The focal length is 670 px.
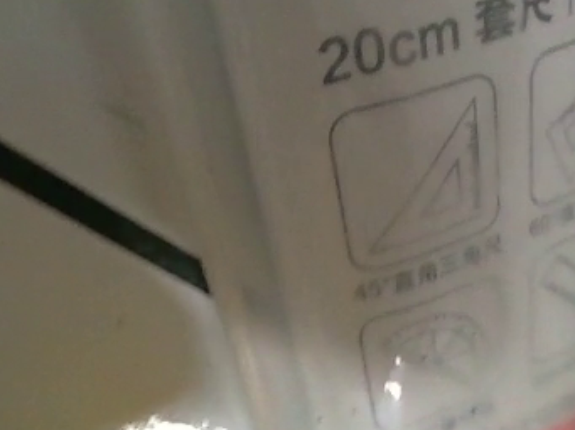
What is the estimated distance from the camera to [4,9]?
0.072 meters

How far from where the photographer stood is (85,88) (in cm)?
7.8

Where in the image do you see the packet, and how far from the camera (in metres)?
(472, 166), 0.105 metres

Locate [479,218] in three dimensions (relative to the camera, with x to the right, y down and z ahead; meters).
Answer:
(0.032, 0.001, 0.110)

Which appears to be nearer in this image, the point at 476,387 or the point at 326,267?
the point at 326,267

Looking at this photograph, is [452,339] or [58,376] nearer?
[58,376]

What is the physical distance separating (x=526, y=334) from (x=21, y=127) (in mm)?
97

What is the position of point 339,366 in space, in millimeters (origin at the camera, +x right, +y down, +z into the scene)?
(9, 25, 109)

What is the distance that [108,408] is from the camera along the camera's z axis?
3.77 inches

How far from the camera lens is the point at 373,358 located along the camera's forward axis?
112mm

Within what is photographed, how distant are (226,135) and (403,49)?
2.7 centimetres

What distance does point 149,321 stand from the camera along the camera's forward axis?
0.306ft

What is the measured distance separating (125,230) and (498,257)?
65 millimetres

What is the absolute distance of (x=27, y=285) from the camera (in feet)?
0.276

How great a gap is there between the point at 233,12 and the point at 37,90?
2.4cm

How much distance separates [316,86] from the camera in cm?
8.9

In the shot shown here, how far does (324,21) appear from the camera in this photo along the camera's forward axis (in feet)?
0.284
